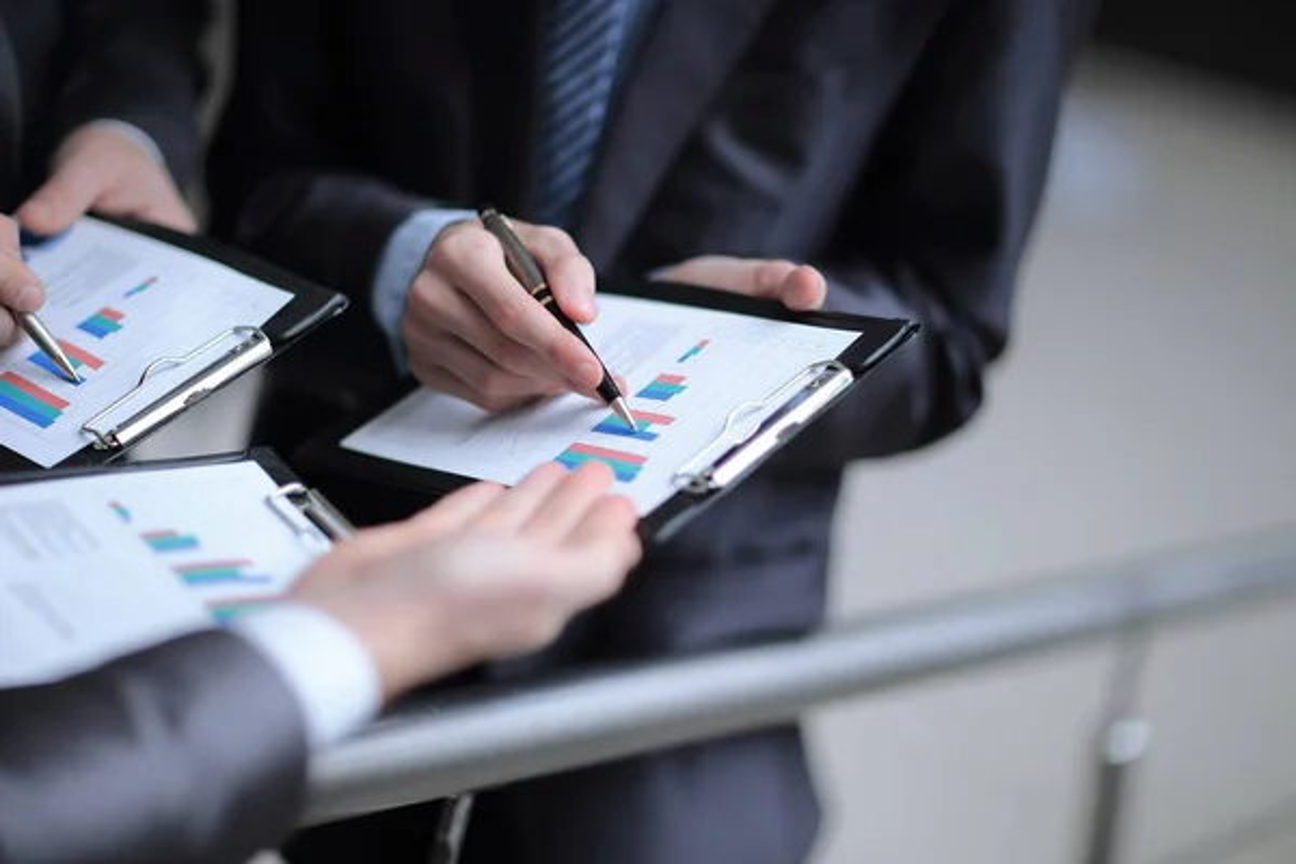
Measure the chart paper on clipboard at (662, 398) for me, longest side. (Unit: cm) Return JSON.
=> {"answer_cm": 27.3}
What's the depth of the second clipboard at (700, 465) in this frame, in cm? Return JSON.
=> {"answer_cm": 114.0}
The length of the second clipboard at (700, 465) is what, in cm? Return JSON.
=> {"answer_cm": 30.3}
